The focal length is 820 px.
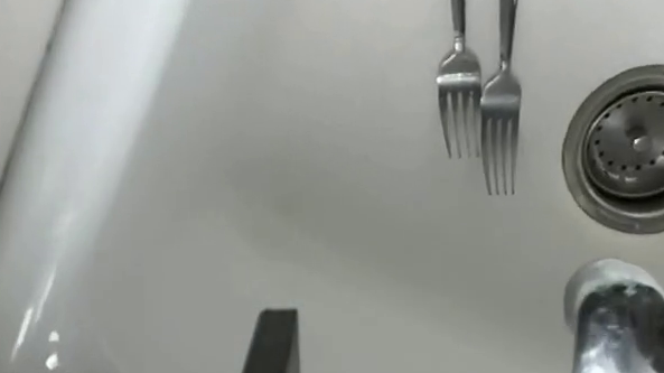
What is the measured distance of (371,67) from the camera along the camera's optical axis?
52.8 centimetres

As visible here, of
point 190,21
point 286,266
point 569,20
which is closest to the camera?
point 190,21

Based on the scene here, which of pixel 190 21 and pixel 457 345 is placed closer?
pixel 190 21

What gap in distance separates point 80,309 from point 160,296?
0.139 metres

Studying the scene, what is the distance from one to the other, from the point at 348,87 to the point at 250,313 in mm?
169

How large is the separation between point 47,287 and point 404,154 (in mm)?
253

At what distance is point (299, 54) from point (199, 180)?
0.334 feet

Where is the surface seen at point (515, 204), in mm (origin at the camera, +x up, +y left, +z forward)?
(-12, -124, 550)

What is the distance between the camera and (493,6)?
517 mm

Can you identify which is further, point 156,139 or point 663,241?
point 663,241

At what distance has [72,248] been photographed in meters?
0.367

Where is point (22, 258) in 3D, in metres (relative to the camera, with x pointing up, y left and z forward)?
(-0.032, 0.135, 0.365)

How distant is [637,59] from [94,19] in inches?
13.55

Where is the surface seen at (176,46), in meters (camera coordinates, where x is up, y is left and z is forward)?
(0.058, 0.065, 0.352)

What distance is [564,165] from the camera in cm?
54.5

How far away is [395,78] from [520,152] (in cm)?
9.6

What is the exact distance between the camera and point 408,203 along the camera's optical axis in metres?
0.549

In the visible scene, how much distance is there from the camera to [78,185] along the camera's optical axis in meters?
0.356

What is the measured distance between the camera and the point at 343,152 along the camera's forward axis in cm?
54.1

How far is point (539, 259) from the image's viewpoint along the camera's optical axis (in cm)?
55.8

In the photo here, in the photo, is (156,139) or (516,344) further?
(516,344)

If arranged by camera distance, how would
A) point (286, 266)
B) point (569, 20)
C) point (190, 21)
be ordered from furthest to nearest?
point (286, 266), point (569, 20), point (190, 21)

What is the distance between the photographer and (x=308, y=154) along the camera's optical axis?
1.776 ft
